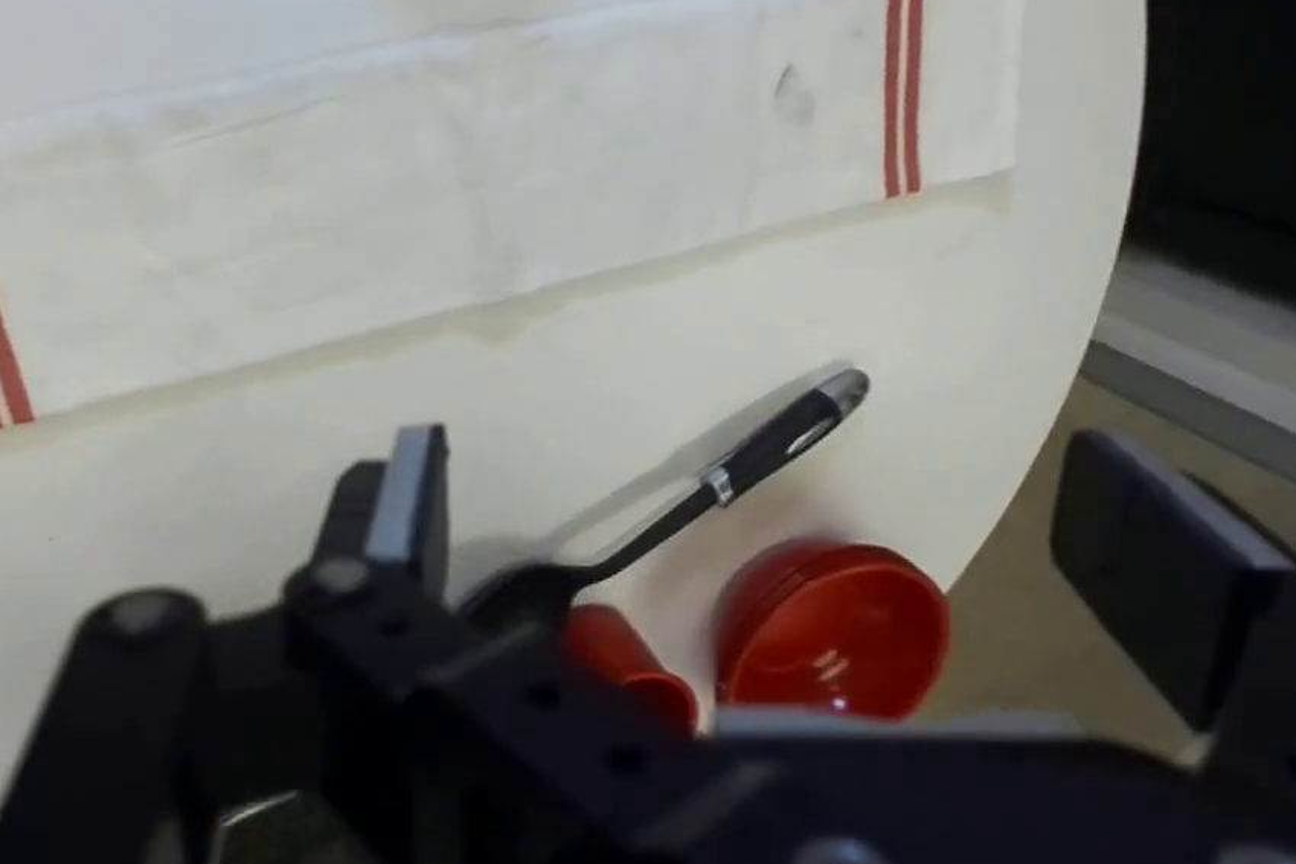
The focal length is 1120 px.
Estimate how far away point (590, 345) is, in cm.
63.7
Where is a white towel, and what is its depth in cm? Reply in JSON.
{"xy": [11, 272], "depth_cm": 50.8}
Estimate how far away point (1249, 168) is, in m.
0.970
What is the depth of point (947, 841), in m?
0.084
